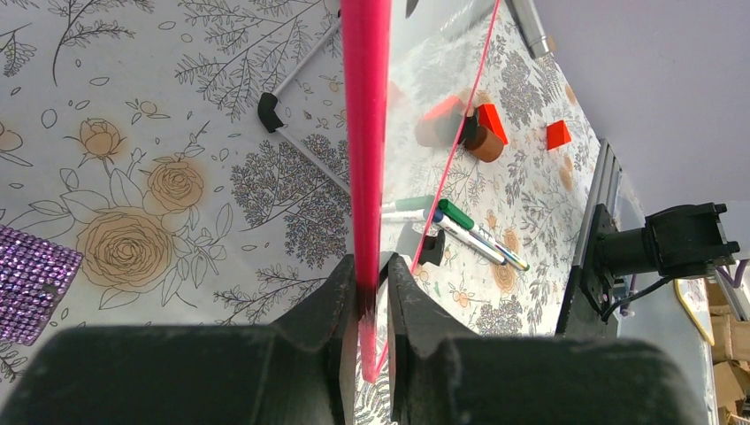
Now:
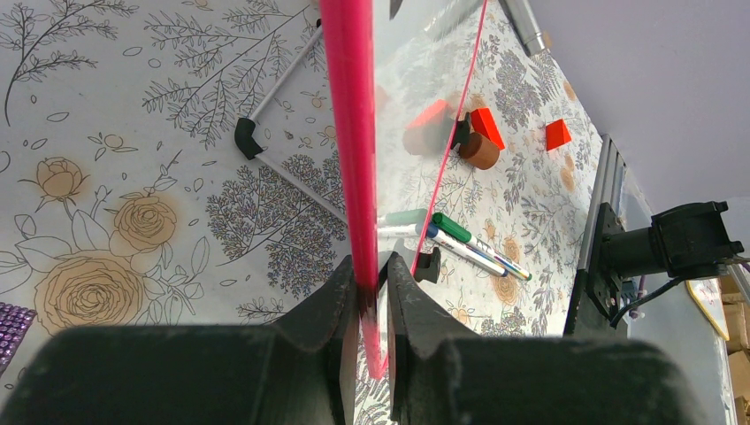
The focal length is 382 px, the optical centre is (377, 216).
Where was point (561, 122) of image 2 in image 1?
[561, 123]
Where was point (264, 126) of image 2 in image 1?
[285, 104]
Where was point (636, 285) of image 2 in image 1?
[627, 284]
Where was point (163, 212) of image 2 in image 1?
[191, 177]
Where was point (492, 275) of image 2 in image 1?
[492, 263]
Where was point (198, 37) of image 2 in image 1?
[227, 17]
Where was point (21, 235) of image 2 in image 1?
[65, 188]
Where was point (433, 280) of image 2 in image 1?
[437, 262]
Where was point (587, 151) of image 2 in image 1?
[585, 154]
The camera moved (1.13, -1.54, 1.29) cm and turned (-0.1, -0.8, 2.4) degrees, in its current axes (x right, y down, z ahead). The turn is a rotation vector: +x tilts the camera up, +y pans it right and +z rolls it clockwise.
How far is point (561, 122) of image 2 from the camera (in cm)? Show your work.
In image 1: (561, 123)
Lens distortion: small
Corrected for the turn = (561, 123) rotated by (0.1, 0.8, -2.4) degrees = (564, 114)
Disparity in y = 114 − 122 = -8 px, too small to triangulate
Depth by eye ≈ 53.8 cm
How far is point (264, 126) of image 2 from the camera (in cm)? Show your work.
In image 1: (285, 104)
Lens distortion: small
Corrected for the turn = (285, 104) rotated by (0.1, 0.8, -2.4) degrees = (286, 107)
Disparity in x = 286 − 264 = 22 px
Pixels from centre = 286 − 377 = -91 px
Depth = (focal length × move right − pixels from centre × move ahead) ÷ disparity = (382 × 1.13 − (-91) × 1.29) ÷ 22 = (431.66 − (-117.39)) ÷ 22 = 549.05 ÷ 22 = 25.0 cm
